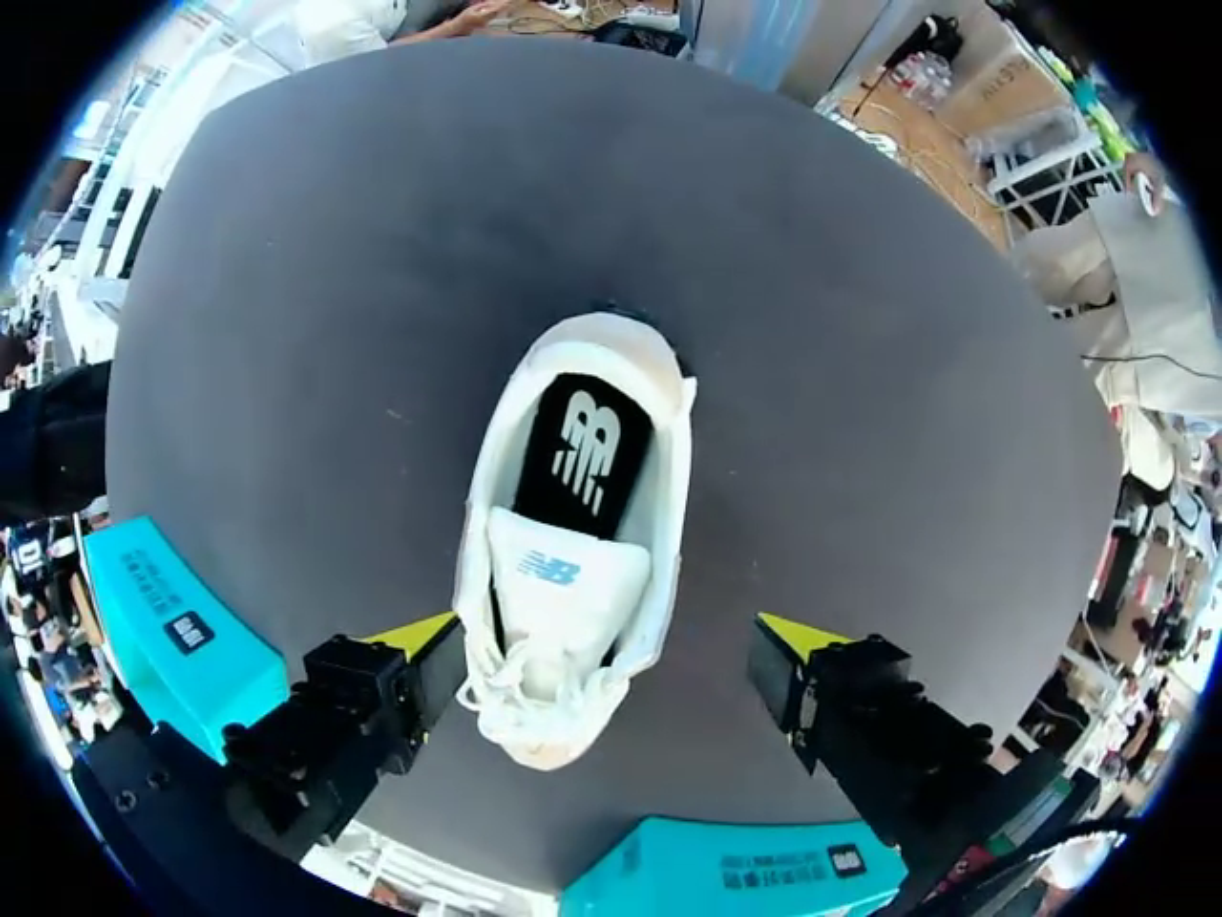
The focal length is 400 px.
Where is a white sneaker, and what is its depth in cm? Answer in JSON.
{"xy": [566, 583], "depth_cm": 15.4}
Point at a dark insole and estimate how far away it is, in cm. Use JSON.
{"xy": [587, 444], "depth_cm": 20.0}
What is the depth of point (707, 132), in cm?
20.8
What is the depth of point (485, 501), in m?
0.163
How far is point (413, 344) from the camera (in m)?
0.239
